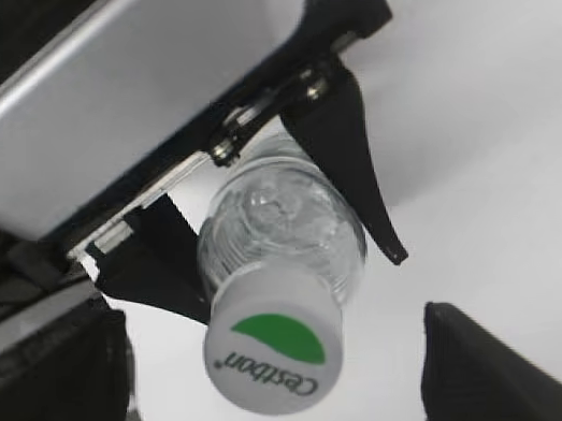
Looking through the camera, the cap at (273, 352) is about 10.9 cm away.
